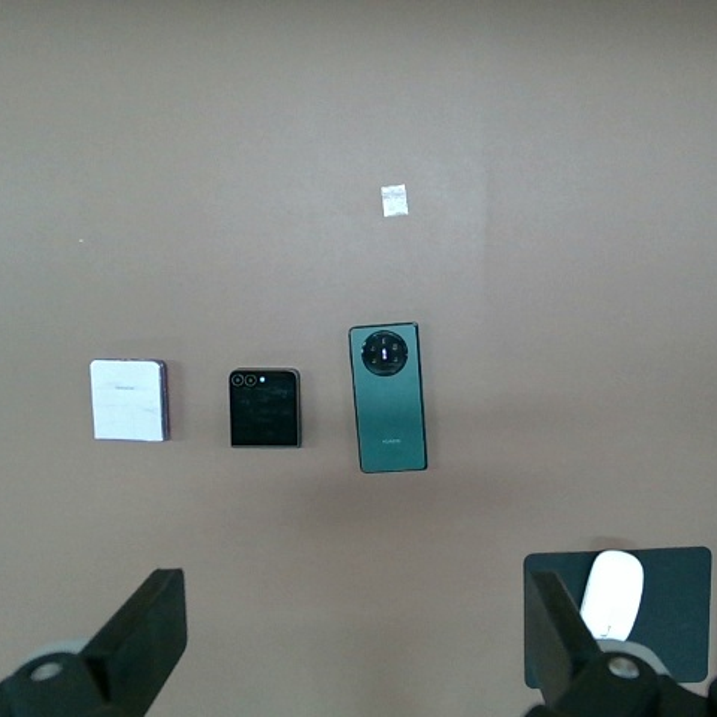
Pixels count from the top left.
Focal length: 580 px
<question>Measure how far the small black phone at (263,395) and the small white tag at (393,194) are from each other.</question>
<answer>9.7 in</answer>
<question>Measure the width of the small black phone at (263,395) from the image.</question>
<answer>2.9 in</answer>
